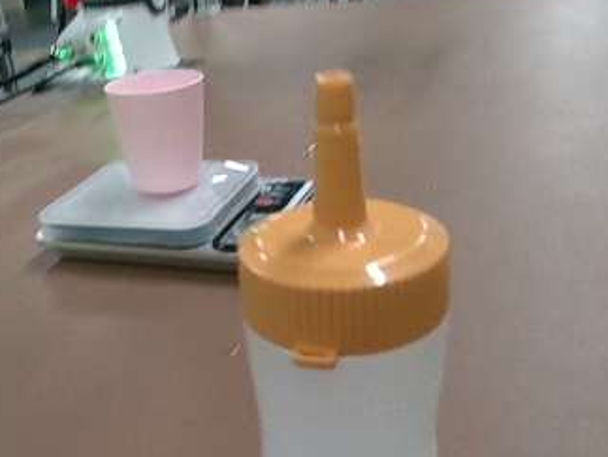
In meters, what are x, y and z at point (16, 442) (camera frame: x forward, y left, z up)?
(0.357, 0.150, -0.112)

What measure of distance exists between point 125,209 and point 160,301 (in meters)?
0.095

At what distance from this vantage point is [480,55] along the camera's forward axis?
1.070 meters

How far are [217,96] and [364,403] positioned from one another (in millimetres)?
862

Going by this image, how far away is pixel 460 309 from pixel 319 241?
0.296 m

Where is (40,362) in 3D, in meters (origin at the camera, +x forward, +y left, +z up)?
(0.427, 0.162, -0.082)

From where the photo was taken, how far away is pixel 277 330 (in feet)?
0.567

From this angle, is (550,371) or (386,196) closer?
(550,371)

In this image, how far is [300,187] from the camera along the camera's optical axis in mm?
609

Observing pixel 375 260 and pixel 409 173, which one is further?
pixel 409 173

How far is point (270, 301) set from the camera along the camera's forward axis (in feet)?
0.566

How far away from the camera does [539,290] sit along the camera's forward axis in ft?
1.543

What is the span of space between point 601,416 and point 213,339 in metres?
0.212

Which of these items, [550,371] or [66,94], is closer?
[550,371]

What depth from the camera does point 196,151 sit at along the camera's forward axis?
566 mm

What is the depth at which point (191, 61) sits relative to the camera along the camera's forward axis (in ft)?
4.059

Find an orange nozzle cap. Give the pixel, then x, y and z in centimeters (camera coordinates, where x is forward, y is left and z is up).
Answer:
(343, 252), at (17.2, -0.9, -0.6)

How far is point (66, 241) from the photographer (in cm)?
53.9
